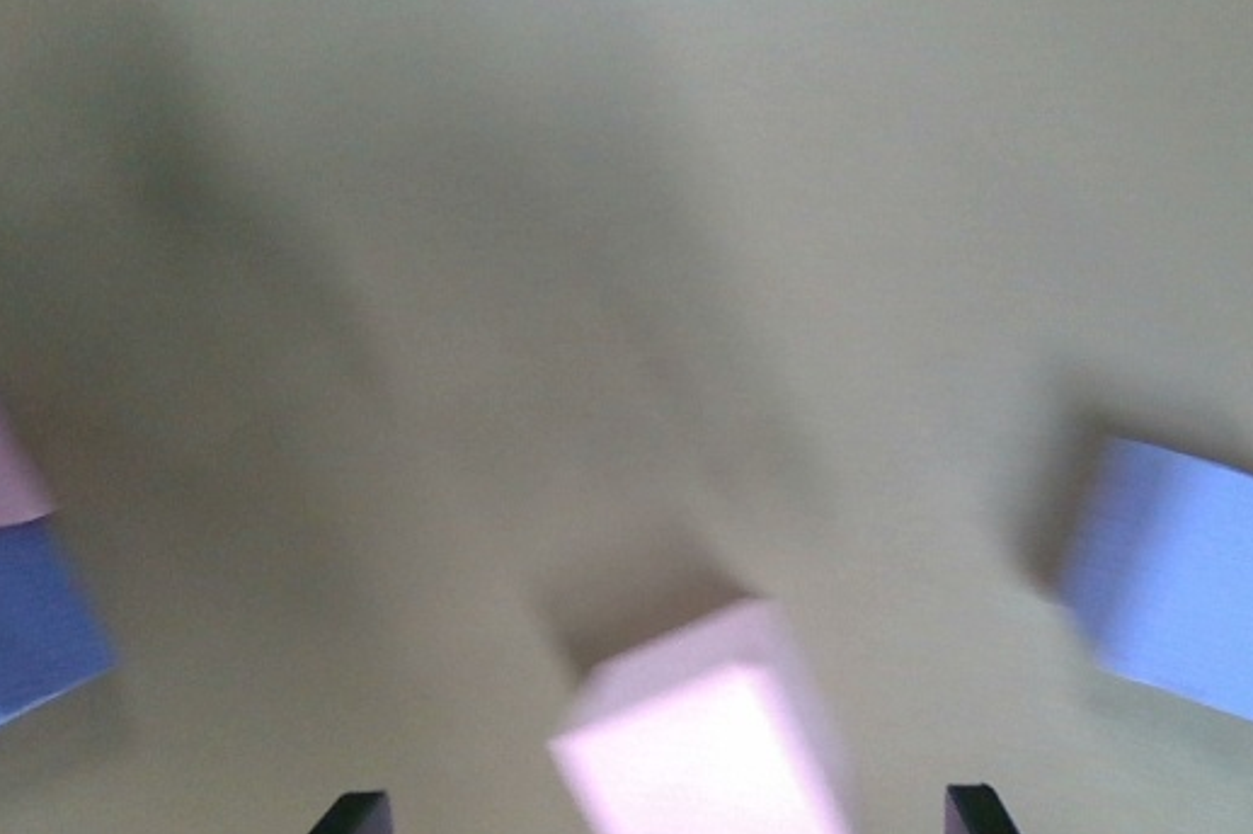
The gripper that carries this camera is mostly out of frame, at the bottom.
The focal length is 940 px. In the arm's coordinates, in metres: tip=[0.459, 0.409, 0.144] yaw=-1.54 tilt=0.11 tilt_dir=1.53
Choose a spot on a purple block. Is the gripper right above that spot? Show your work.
Purple block: at (1249, 590)
Going straight down, the gripper lands at: (743, 589)
Error right in the picture ≈ 0.135 m
Error up in the picture ≈ 0.017 m
Picture right, in the arm's axes = (cos(yaw), sin(yaw)) = (cos(-1.54), sin(-1.54)) = (0.031, -1.000)
Picture up, in the arm's axes = (-sin(yaw), cos(yaw)) = (1.000, 0.031)
Move = error right × picture right + error up × picture up = 0.135 × (0.031, -1.000) + 0.017 × (1.000, 0.031) = (0.021, -0.134) m
Target = tip + move = (0.459, 0.409) + (0.021, -0.134) = (0.480, 0.275) m
Distance to move = √(0.021² + (-0.134)²) = 0.136 m
Lined up (within 0.02 m)? 0.136 ≥ 0.02, so no
